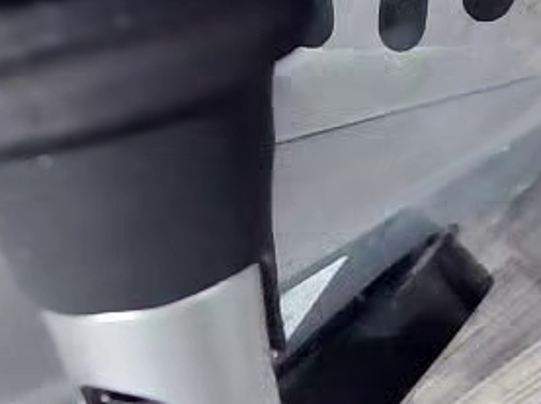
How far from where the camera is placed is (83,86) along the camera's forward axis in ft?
0.17

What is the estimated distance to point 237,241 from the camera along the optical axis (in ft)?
0.23

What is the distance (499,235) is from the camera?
64.3 centimetres

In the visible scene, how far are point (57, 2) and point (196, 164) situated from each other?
20mm

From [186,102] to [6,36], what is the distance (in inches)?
0.63

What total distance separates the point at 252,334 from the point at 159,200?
2.3 cm

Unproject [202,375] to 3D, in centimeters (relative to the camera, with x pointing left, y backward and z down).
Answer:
(0.8, -7.0, 2.0)

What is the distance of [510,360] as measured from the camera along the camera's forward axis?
2.213 ft

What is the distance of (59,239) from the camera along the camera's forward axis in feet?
0.20

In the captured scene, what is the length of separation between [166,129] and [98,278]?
0.70 inches

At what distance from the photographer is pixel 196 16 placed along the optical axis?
0.175 feet

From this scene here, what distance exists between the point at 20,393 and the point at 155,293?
0.147 feet

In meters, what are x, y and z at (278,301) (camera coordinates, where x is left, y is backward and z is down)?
(-0.001, -0.085, 0.014)

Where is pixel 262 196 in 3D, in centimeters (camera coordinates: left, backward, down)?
(0.1, -7.1, -0.1)

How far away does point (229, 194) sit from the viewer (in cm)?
6.6

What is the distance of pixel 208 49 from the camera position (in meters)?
0.06

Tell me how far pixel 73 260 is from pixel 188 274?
0.01 meters

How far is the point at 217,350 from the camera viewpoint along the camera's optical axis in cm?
7.0
